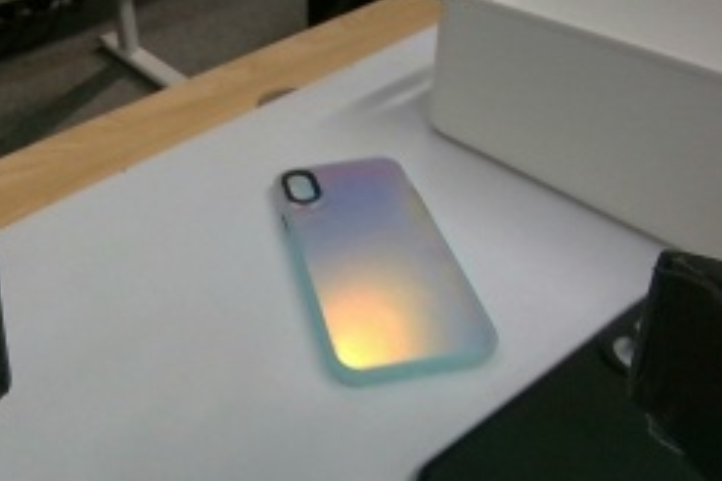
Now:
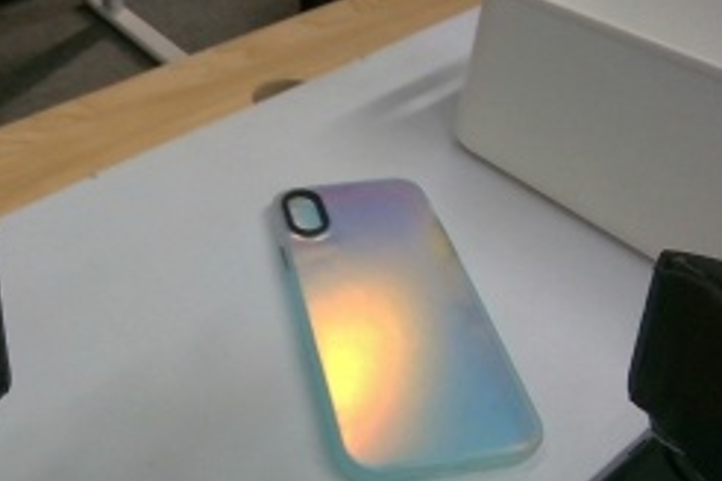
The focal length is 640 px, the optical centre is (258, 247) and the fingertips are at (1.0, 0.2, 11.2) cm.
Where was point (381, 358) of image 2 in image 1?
[366, 291]
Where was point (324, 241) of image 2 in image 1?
[318, 207]
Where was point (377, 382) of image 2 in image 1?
[363, 309]
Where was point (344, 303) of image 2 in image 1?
[335, 252]
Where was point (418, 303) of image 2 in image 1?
[396, 249]
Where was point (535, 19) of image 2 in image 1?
[488, 19]
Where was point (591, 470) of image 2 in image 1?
[539, 368]
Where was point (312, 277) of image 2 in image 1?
[308, 234]
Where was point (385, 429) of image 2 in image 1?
[370, 341]
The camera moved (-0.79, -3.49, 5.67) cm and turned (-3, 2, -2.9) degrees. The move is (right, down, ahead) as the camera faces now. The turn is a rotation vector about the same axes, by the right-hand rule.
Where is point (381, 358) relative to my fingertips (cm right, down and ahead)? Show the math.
Match in image 1: (366, 291)
Lens distortion: small
Without the rotation = (366, 291) rotated by (3, -2, 2.9) degrees = (341, 262)
Shift in y = 262 − 358 = -96 px
Pixels from centre = 262 − 247 = 15 px
Depth = (focal length × move down − pixels from centre × move ahead) ÷ shift = (640 × (-3.49) − 15 × 5.67) ÷ (-96) = (-2233.6 − 85.05) ÷ (-96) = -2318.65 ÷ (-96) = 24.2 cm
Right of the camera = (x − centre x) × depth ÷ focal length = (381 − 258) × 24.2 ÷ 640 = 4.7 cm
Down from the camera = (y − centre y) × depth ÷ focal length = (358 − 247) × 24.2 ÷ 640 = 4.2 cm
From the fingertips = (right, down, depth) − fingertips = (4.7, 4.2, 24.2) − (1.0, 0.2, 11.2) = (3.7, 4.0, 13.0) cm
If I closed now, would that point be between the fingertips? no
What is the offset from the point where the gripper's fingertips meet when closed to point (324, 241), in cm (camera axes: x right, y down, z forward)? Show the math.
Match in image 1: (318, 207)
Lens distortion: small
Without the rotation = (318, 207) rotated by (3, -2, 2.9) degrees = (299, 176)
Shift in y = 176 − 241 = -65 px
Pixels from centre = 176 − 247 = -71 px
Depth = (focal length × move down − pixels from centre × move ahead) ÷ shift = (640 × (-3.49) − (-71) × 5.67) ÷ (-65) = (-2233.6 − (-402.57)) ÷ (-65) = -1831.03 ÷ (-65) = 28.2 cm
Right of the camera = (x − centre x) × depth ÷ focal length = (324 − 258) × 28.2 ÷ 640 = 2.9 cm
Down from the camera = (y − centre y) × depth ÷ focal length = (241 − 247) × 28.2 ÷ 640 = -0.3 cm
From the fingertips = (right, down, depth) − fingertips = (2.9, -0.3, 28.2) − (1.0, 0.2, 11.2) = (1.9, -0.5, 17.0) cm
If I closed now, would that point be between the fingertips? no
